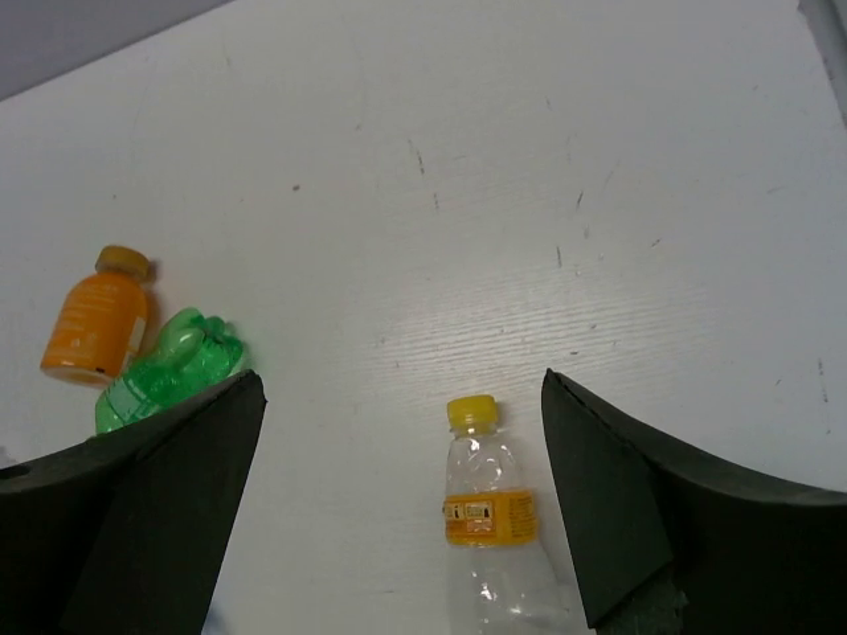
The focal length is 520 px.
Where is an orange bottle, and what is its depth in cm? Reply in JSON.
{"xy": [98, 331], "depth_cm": 41.0}
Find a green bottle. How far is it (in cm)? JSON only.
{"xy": [199, 351], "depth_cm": 39.5}
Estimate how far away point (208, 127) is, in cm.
48.4
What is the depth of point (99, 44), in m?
0.532
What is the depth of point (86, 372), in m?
0.407
